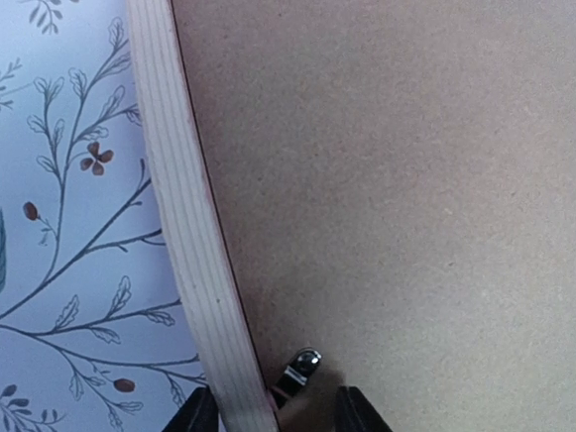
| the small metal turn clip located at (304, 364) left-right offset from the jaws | 9 mm to the right. |
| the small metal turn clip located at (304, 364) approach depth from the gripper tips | 11 mm. |
